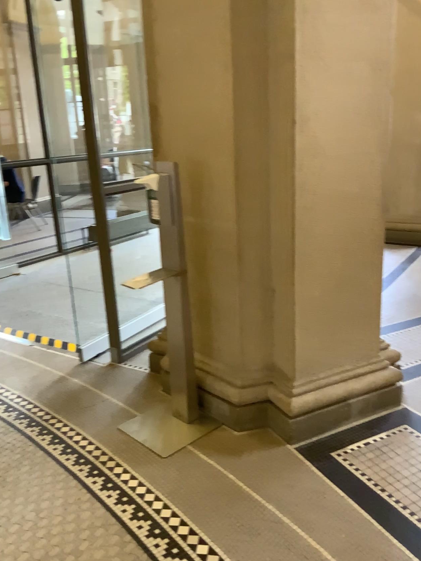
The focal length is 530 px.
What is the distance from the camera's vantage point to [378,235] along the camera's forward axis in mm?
2624

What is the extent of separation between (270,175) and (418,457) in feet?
4.80

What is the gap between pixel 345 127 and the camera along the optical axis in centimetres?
236

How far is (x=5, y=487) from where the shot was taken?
7.75 ft

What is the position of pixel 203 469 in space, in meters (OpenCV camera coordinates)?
(-0.03, 0.86, 2.41)

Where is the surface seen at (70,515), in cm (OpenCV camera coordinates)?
(-57, 96, 217)

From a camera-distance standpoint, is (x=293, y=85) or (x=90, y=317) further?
(x=90, y=317)

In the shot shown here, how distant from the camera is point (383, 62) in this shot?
2.36 meters

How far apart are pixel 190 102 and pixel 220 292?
927 millimetres

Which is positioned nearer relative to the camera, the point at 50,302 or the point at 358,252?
the point at 358,252

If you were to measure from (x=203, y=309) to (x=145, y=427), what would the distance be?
679mm

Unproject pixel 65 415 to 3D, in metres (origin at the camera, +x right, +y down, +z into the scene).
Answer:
(-0.79, 0.74, 2.93)

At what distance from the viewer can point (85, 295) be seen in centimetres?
485

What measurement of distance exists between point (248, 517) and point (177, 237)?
1.30 meters

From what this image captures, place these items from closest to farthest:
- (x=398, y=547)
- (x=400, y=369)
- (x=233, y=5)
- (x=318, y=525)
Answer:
(x=398, y=547) < (x=318, y=525) < (x=233, y=5) < (x=400, y=369)

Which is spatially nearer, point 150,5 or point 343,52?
point 343,52

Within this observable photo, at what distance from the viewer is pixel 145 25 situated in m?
2.68

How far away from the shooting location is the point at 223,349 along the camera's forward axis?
2741 mm

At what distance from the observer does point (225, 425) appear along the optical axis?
2718 millimetres

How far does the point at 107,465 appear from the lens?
2.47 metres

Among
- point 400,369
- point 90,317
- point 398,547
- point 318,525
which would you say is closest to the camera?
point 398,547

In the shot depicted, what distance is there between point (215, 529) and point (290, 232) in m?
1.28

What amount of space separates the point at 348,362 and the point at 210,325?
0.74 m
